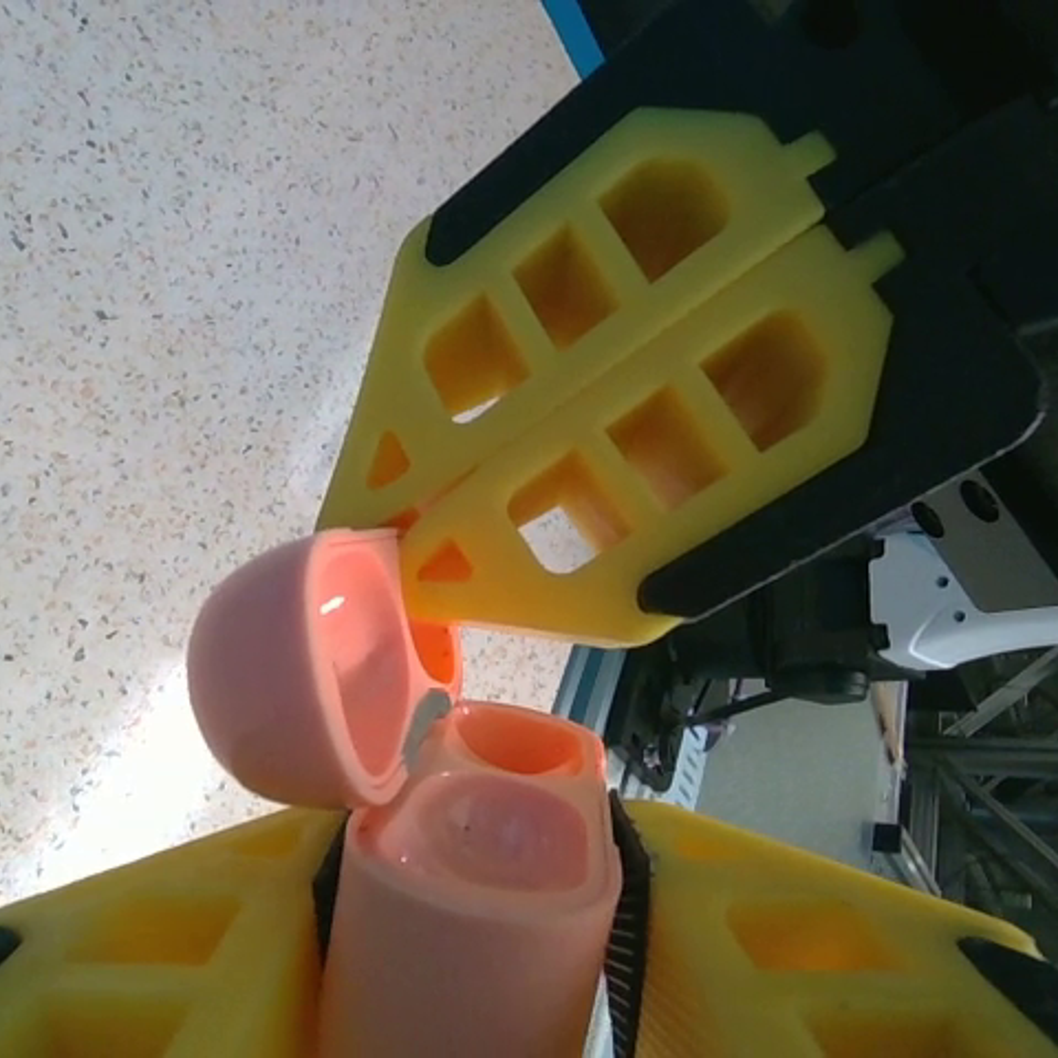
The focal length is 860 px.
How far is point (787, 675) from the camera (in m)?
0.471
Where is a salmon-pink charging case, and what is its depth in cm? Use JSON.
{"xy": [311, 671], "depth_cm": 6.3}
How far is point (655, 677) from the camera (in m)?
0.528
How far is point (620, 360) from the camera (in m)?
0.085
